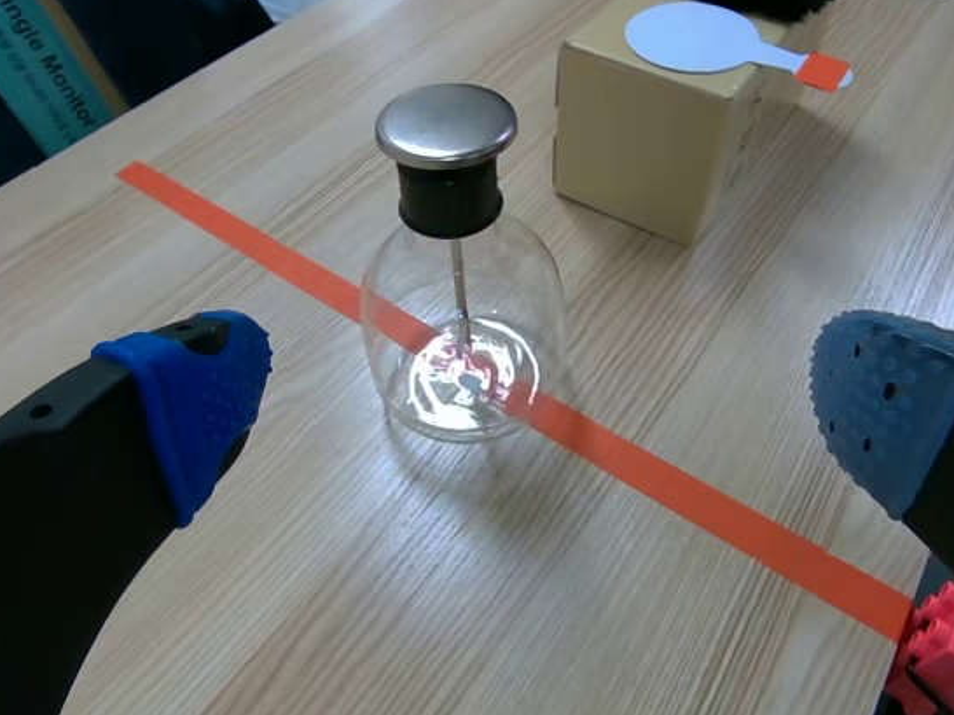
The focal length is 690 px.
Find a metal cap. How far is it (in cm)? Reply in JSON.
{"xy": [441, 124], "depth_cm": 23.5}
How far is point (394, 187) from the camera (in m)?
0.453
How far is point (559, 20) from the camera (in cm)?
58.4
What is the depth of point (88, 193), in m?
0.474
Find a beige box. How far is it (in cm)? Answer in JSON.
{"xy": [654, 142], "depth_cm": 36.8}
